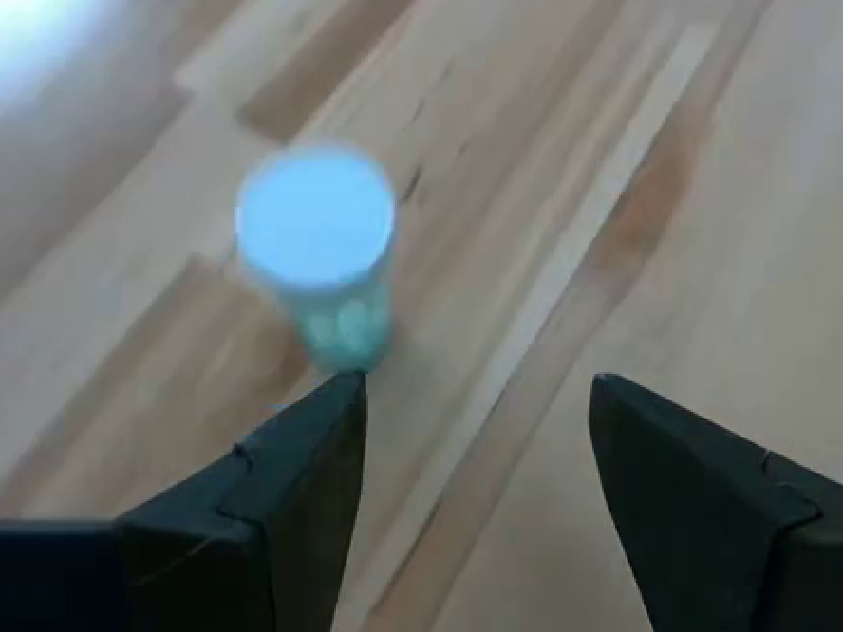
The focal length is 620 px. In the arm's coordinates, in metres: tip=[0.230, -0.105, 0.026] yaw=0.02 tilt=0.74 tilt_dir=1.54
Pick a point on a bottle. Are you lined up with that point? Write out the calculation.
Bottle: at (318, 198)
Spot straight below the gripper: (467, 440)
Error right in the picture ≈ -0.030 m
Error up in the picture ≈ 0.030 m
Picture right, in the arm's axes = (cos(yaw), sin(yaw)) = (cos(0.02), sin(0.02)) = (1.000, 0.020)
Picture up, in the arm's axes = (-sin(yaw), cos(yaw)) = (-0.020, 1.000)
Move = error right * picture right + error up * picture up = -0.030 * (1.000, 0.020) + 0.030 * (-0.020, 1.000) = (-0.031, 0.029) m
Goal = tip + move = (0.230, -0.105) + (-0.031, 0.029) = (0.199, -0.076) m
Length of the move = sqrt((-0.031)^2 + 0.029^2) = 0.042 m
Lined up (within 0.02 m)? 0.042 >= 0.02, so no
